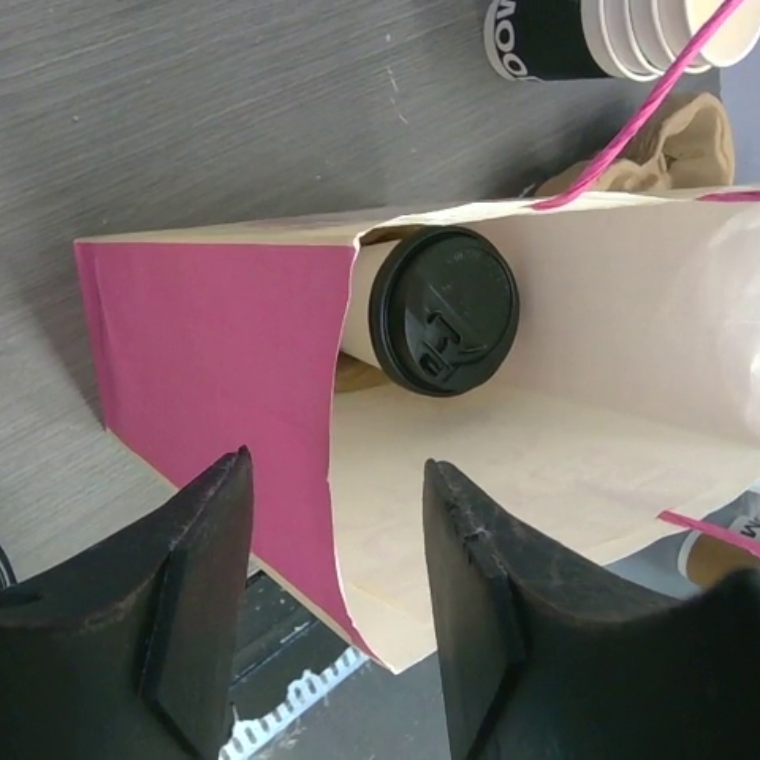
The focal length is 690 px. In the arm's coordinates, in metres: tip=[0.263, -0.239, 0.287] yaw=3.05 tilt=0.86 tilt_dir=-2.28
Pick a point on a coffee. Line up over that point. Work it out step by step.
Coffee: at (433, 307)
Spot straight below the gripper: (292, 445)
Offset right in the image ≈ 0.134 m
Offset up in the image ≈ 0.018 m
Image right, in the arm's axes = (cos(yaw), sin(yaw)) = (cos(3.05), sin(3.05)) = (-0.996, 0.091)
Image up, in the arm's axes = (-sin(yaw), cos(yaw)) = (-0.091, -0.996)
Move = offset right × image right + offset up × image up = 0.134 × (-0.996, 0.091) + 0.018 × (-0.091, -0.996) = (-0.135, -0.006) m
New position = tip + move = (0.263, -0.239) + (-0.135, -0.006) = (0.128, -0.245) m
Distance to move = √((-0.135)² + (-0.006)²) = 0.135 m
Lined up already (within 0.02 m)? 0.135 ≥ 0.02, so no
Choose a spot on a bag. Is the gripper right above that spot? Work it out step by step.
Bag: at (708, 333)
Spot straight below the gripper: (292, 445)
Offset right in the image ≈ 0.213 m
Offset up in the image ≈ 0.011 m
Image right, in the arm's axes = (cos(yaw), sin(yaw)) = (cos(3.05), sin(3.05)) = (-0.996, 0.091)
Image up, in the arm's axes = (-sin(yaw), cos(yaw)) = (-0.091, -0.996)
Move = offset right × image right + offset up × image up = 0.213 × (-0.996, 0.091) + 0.011 × (-0.091, -0.996) = (-0.213, 0.008) m
New position = tip + move = (0.263, -0.239) + (-0.213, 0.008) = (0.050, -0.231) m
Distance to move = √((-0.213)² + 0.008²) = 0.213 m
Lined up (within 0.02 m)? 0.213 ≥ 0.02, so no
